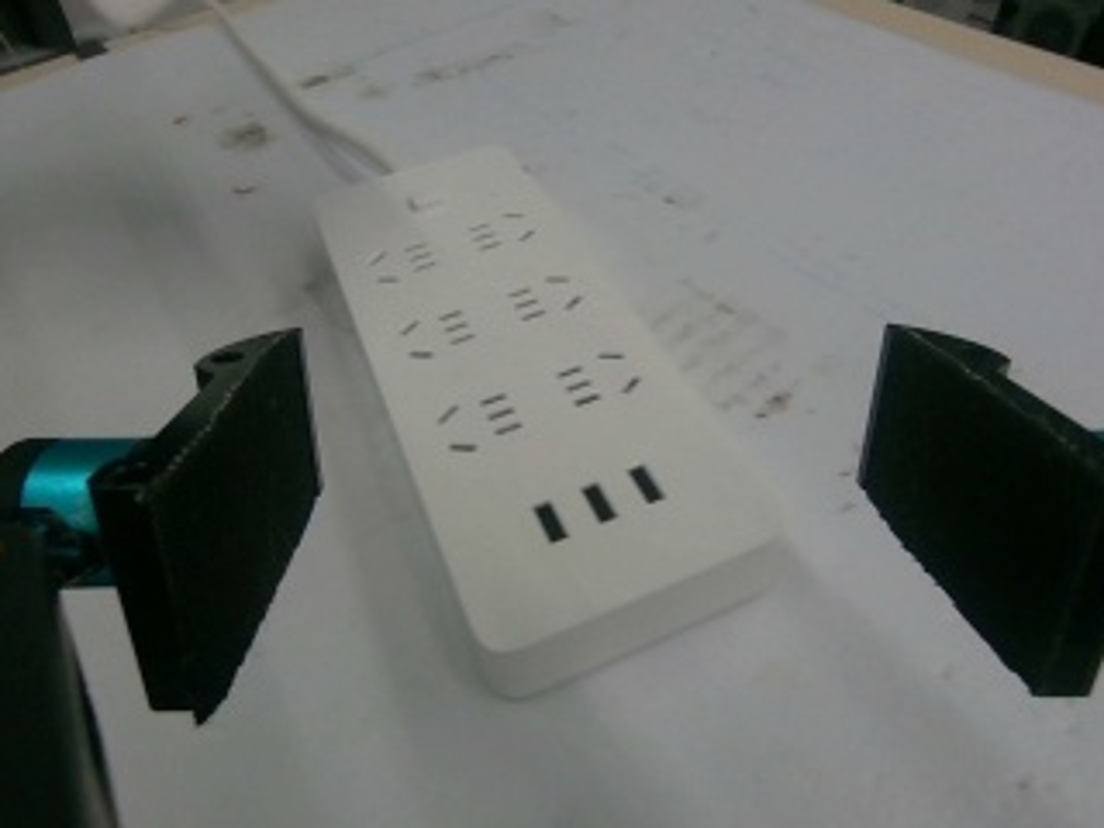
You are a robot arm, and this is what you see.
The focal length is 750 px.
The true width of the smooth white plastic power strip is 83 millimetres.
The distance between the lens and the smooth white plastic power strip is 198 millimetres.
